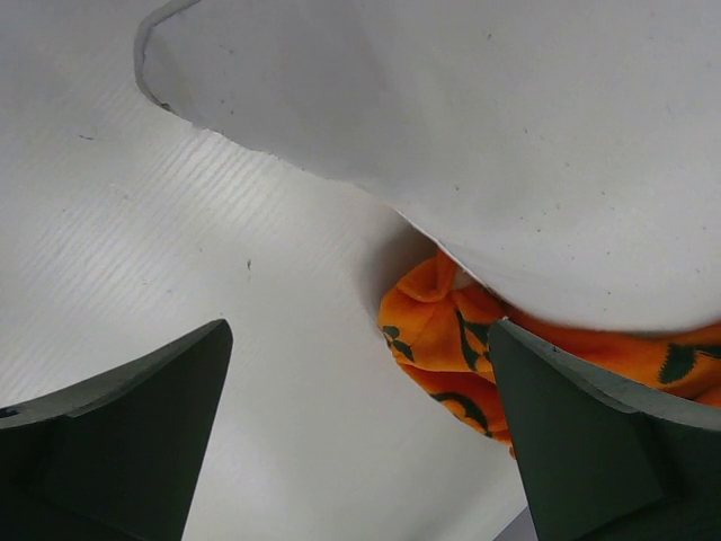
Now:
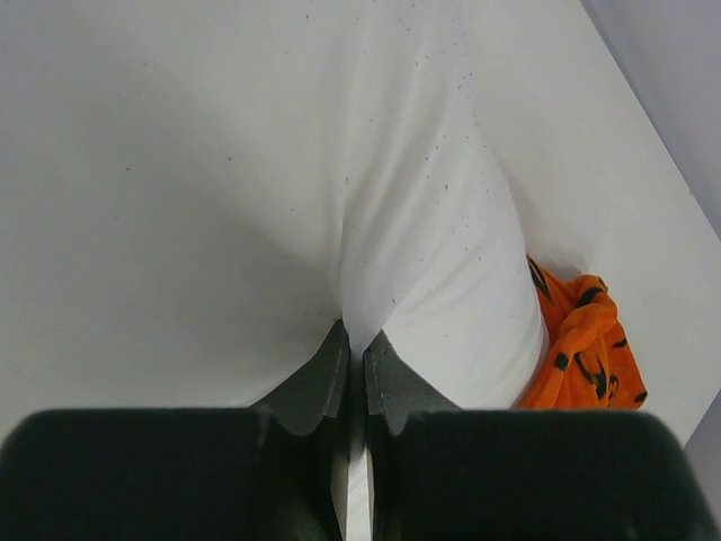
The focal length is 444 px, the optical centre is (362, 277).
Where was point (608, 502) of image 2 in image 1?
on the gripper
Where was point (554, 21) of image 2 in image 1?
out of view
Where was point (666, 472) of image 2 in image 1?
on the gripper
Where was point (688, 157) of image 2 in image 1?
out of view
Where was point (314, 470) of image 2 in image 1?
on the gripper
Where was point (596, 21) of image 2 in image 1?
out of view
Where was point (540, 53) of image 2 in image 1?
out of view
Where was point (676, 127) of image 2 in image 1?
out of view
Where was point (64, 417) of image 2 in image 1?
on the gripper
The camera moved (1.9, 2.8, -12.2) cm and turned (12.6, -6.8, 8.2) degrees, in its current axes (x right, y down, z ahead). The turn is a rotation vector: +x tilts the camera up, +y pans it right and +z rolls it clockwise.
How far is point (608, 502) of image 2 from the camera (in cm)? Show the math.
Same point in image 1: it moves with the camera, so can't triangulate
Depth by eye ≈ 3.0 cm
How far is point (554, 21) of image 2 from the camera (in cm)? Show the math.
Same point in image 1: out of view, so can't triangulate
Depth by eye ≈ 45.5 cm
